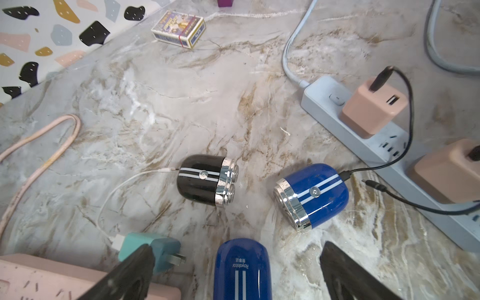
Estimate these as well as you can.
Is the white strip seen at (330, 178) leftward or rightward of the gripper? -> right
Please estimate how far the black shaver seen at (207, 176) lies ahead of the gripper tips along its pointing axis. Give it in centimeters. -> 9.5 cm
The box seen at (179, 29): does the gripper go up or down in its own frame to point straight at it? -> up
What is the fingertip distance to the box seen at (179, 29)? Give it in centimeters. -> 36.3 cm
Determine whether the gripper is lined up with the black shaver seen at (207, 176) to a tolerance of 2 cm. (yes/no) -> no
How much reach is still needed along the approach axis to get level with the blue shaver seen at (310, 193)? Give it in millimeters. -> 73 mm
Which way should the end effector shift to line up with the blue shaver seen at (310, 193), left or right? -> right
